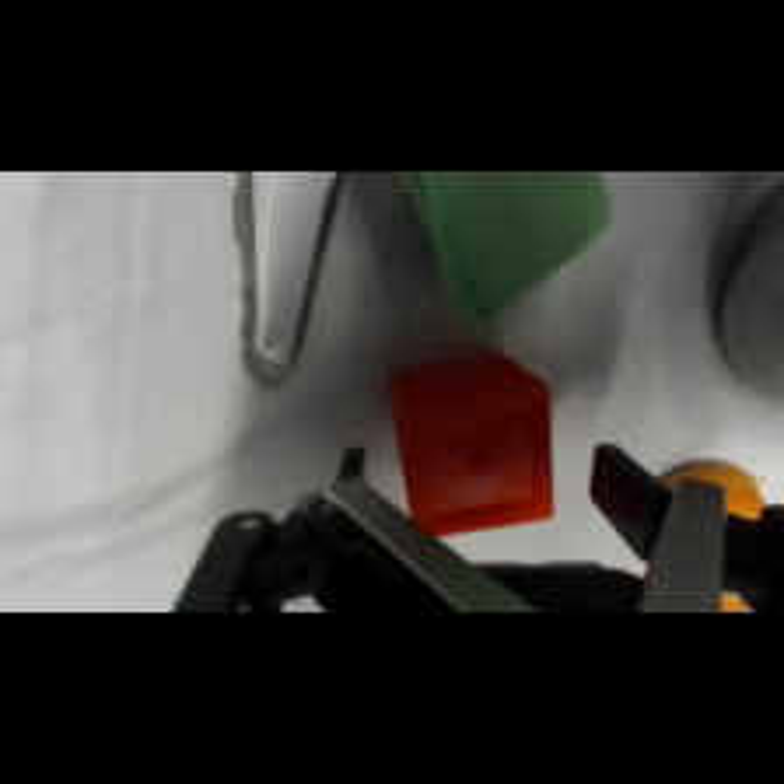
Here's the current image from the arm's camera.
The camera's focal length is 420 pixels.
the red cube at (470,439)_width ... 0.055m
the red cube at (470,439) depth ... 0.156m
